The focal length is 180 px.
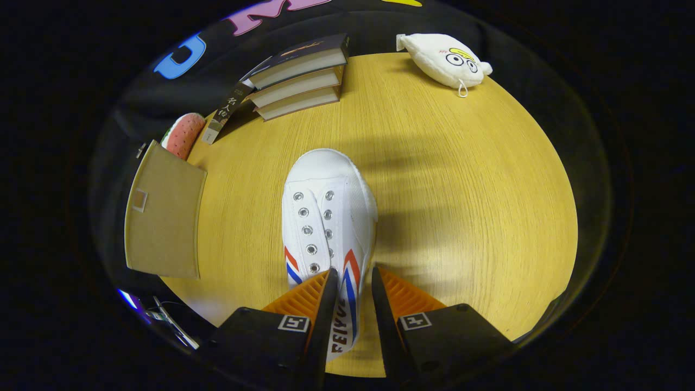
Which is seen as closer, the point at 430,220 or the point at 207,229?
the point at 430,220

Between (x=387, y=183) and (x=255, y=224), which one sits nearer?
(x=387, y=183)

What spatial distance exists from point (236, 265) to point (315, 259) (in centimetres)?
17.4

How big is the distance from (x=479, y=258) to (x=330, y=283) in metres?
0.14

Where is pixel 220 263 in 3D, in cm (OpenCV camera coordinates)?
(-22.6, 11.8, 22.4)

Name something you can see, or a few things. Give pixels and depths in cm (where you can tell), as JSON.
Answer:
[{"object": "white shoe", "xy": [326, 216]}, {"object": "white plush toy", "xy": [442, 58]}, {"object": "round wooden desk", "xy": [461, 178], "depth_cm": 16.6}, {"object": "cardboard box", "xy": [162, 216]}]

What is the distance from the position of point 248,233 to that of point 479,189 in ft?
0.99

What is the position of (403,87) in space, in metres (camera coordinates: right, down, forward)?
(0.088, -0.231, 0.241)

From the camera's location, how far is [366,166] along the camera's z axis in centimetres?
20.5

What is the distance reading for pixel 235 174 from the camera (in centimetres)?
27.5

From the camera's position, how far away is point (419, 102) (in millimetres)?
218

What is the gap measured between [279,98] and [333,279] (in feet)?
1.07

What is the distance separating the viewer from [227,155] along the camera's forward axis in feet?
1.02

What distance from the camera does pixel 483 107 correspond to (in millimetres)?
183

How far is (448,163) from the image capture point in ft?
0.58

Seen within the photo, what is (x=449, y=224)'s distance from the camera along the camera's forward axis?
0.512ft

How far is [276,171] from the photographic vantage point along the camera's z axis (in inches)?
9.63

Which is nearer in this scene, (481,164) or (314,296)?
(314,296)
